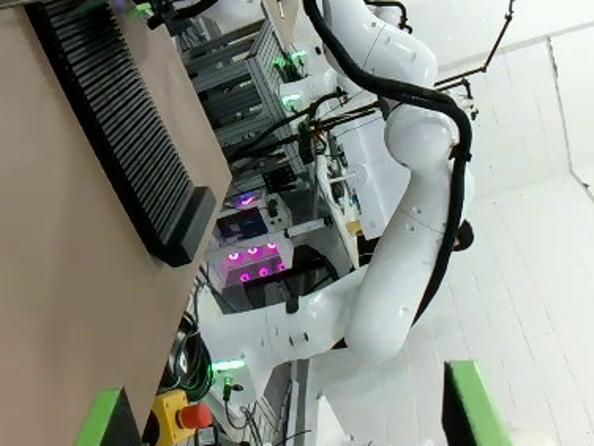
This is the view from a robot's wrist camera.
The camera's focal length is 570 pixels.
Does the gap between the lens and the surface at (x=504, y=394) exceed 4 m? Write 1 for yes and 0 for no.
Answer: 0
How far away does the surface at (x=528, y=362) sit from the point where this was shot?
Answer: Roughly 3.34 m
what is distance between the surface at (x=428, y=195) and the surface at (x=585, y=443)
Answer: Roughly 2.64 m
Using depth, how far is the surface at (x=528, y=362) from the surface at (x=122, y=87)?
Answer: Roughly 3.29 m
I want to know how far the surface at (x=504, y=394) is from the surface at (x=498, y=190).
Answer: Roughly 2.07 m
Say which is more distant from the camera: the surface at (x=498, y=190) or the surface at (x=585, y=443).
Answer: The surface at (x=498, y=190)
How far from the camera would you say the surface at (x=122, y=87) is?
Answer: Roughly 0.72 m
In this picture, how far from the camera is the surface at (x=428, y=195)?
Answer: Roughly 0.88 m
